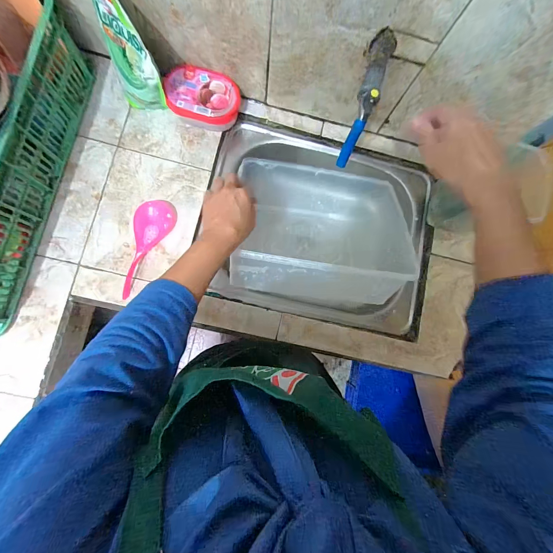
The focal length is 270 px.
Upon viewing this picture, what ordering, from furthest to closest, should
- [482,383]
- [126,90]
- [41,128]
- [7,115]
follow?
1. [126,90]
2. [41,128]
3. [7,115]
4. [482,383]

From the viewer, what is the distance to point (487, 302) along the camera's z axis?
304 mm

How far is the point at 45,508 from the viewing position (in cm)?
17.2

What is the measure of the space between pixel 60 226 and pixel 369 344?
0.650 meters

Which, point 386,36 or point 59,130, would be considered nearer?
point 386,36

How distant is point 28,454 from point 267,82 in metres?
0.632

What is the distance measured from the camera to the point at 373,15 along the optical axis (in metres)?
0.377

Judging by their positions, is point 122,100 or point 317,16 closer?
point 317,16

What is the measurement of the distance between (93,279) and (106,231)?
9.5 cm

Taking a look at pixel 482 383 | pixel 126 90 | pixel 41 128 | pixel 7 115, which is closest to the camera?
pixel 482 383

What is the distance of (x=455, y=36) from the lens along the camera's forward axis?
37.9 cm

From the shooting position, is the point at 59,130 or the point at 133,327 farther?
the point at 59,130

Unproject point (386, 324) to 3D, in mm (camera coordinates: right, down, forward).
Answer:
(233, 103, 575)

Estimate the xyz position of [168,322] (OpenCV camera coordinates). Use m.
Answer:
(-0.125, 0.053, 0.313)

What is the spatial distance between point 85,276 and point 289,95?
0.536 m

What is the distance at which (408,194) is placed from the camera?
2.003ft

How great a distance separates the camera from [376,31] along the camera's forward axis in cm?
39.6

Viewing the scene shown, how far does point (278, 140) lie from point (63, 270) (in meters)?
0.507

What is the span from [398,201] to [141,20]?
0.600 metres

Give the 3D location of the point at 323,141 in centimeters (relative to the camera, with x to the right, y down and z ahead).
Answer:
(10.5, -30.1, 60.3)

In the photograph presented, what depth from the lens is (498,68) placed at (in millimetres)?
407

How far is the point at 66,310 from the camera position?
0.508m

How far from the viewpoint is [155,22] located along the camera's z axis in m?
0.467
